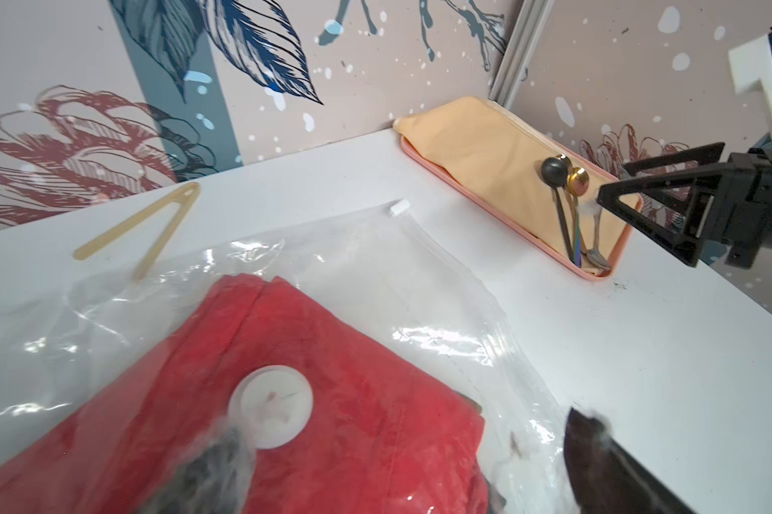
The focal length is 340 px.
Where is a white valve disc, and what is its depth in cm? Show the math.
Location: (270, 405)
Opposite edges: (248, 375), (297, 435)
Size in the image = √((297 - 248)² + (435 - 375)²) = 77 px
Physical size ≈ 5.3 cm
Distance = focal length · physical size / size in the image = 340 · 5.3 / 77 = 23.4 cm
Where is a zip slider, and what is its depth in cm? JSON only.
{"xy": [400, 207], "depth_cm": 46.6}
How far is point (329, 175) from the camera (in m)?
0.50
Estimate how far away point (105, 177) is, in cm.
41.4
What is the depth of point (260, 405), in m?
0.23
